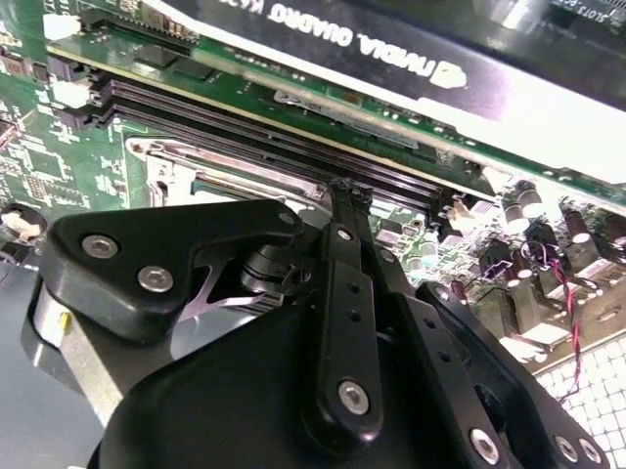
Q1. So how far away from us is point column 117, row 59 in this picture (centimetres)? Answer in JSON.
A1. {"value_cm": 10.7}

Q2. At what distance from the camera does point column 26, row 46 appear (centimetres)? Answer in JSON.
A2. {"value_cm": 13.7}

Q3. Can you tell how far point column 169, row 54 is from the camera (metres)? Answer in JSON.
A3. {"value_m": 0.118}

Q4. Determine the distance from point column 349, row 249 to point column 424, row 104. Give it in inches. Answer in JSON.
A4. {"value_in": 2.5}

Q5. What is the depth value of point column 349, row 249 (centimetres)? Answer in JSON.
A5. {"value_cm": 11.6}

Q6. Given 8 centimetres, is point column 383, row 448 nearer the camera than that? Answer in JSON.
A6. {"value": true}

